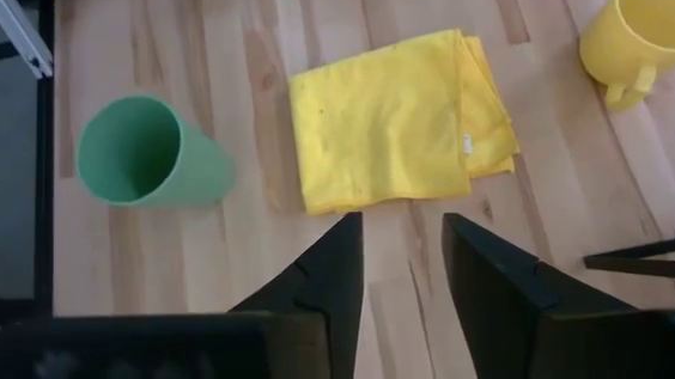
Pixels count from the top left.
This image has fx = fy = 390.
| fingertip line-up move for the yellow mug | Right by 0.26 meters, up by 0.06 meters. |
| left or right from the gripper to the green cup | Left. |
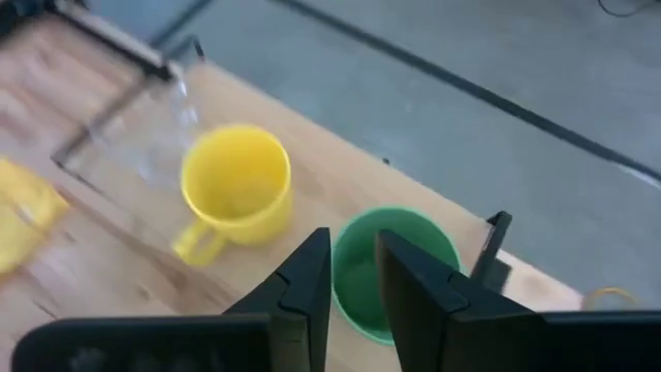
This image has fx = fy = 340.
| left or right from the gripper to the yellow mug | Left. |
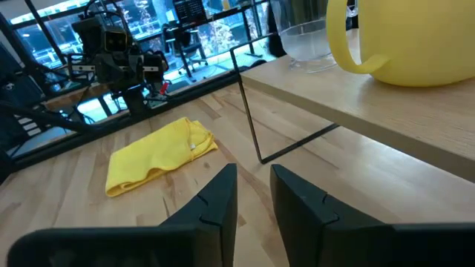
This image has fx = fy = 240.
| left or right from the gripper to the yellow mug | Right. |
